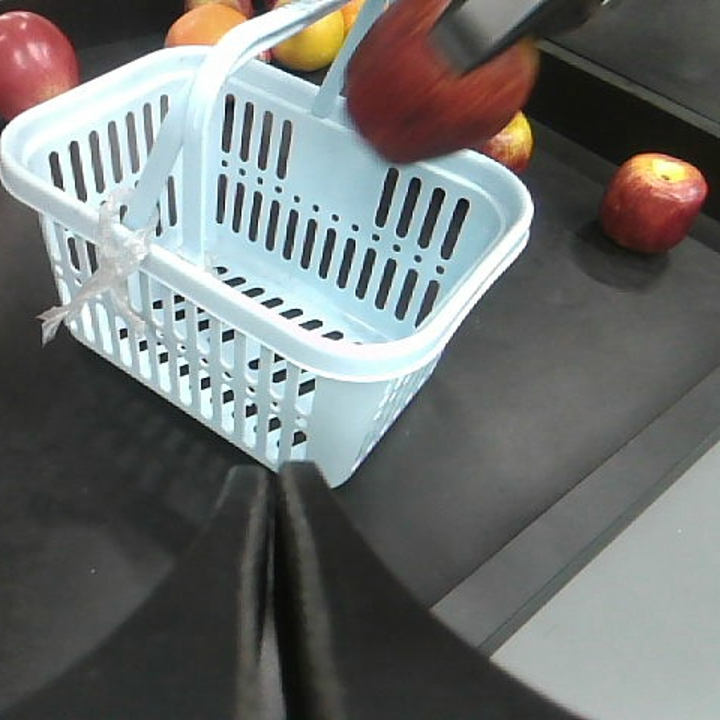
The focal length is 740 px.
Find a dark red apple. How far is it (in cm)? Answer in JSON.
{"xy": [416, 108], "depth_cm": 38.3}
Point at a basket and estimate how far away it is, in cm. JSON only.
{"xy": [299, 288], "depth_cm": 55.6}
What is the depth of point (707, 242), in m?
0.653
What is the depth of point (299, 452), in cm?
41.7
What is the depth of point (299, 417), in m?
0.391
